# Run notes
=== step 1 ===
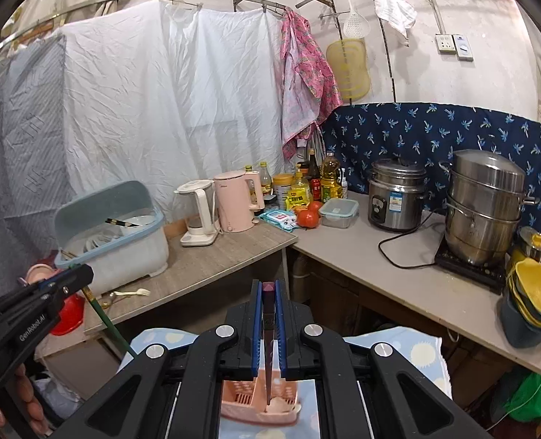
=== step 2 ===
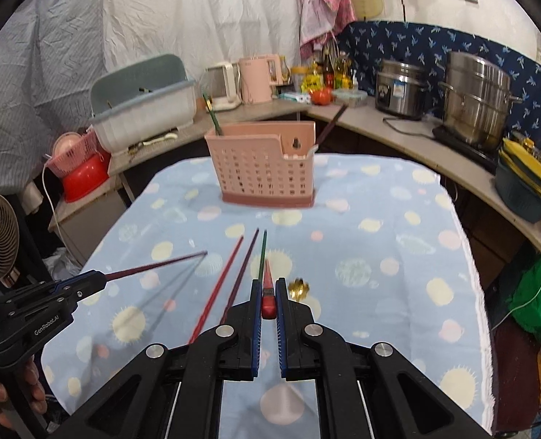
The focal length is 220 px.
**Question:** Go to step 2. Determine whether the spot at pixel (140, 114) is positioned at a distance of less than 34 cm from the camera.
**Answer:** no

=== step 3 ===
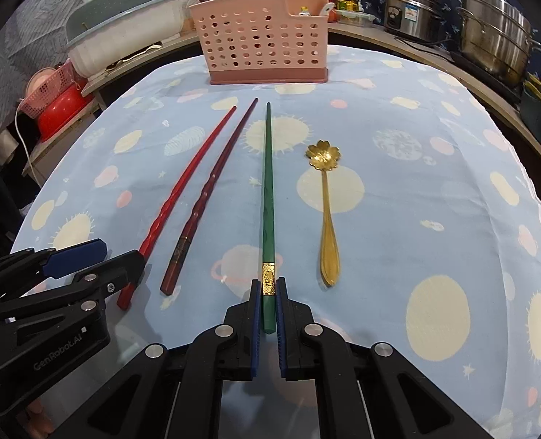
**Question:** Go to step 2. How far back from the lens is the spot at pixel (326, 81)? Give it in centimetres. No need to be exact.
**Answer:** That's 105 cm.

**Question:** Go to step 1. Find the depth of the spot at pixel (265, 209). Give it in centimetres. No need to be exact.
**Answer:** The camera is 106 cm from the spot at pixel (265, 209).

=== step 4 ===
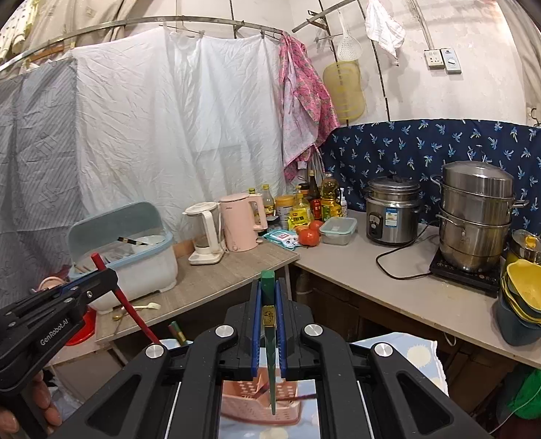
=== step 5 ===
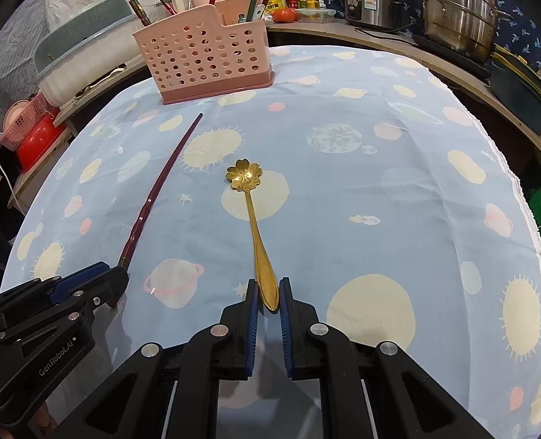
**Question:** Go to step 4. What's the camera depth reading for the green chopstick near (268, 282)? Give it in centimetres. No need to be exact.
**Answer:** 11 cm, roughly.

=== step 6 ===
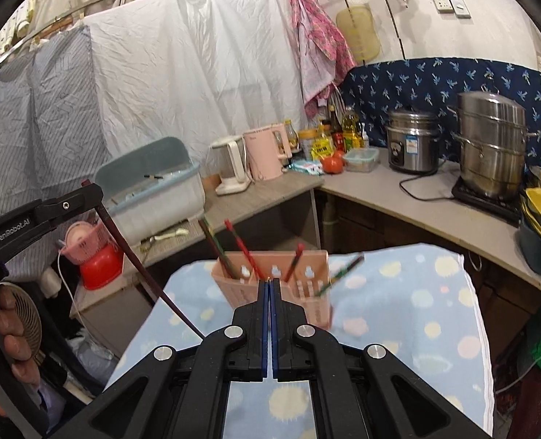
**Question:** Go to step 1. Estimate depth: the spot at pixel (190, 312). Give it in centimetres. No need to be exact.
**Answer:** I'd say 96 cm.

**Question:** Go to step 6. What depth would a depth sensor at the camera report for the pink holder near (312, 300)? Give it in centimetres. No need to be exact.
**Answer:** About 32 cm from the camera.

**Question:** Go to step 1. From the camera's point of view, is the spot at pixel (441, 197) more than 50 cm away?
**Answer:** yes

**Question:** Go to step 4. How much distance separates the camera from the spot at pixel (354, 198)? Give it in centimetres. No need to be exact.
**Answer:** Close to 134 cm.

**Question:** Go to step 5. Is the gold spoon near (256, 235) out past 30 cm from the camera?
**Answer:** no

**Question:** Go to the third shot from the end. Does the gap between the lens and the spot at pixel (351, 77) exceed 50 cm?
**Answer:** yes

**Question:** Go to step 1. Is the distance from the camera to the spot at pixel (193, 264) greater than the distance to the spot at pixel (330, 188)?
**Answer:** no

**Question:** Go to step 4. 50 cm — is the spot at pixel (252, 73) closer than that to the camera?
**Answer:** no

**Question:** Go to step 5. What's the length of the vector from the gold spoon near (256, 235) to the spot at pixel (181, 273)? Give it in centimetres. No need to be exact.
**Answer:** Looks like 6 cm.

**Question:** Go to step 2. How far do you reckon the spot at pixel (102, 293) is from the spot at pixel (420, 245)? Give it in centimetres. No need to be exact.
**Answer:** roughly 55 cm

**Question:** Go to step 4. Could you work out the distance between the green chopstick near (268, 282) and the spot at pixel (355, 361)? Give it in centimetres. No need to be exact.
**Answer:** 6 cm or so.

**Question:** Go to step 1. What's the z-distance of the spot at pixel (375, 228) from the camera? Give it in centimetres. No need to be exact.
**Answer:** Approximately 87 cm.

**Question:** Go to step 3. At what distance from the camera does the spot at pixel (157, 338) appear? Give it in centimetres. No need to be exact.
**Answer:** Around 11 cm.

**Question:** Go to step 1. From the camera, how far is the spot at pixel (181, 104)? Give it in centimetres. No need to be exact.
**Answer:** Its depth is about 81 cm.

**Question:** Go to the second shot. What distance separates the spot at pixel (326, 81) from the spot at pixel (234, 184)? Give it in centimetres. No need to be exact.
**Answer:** approx 101 cm

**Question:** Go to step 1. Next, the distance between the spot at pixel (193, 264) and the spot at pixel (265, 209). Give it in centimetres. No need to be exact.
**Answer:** Roughly 46 cm in a straight line.

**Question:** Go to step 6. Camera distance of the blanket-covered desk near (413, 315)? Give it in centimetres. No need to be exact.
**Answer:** 32 cm.

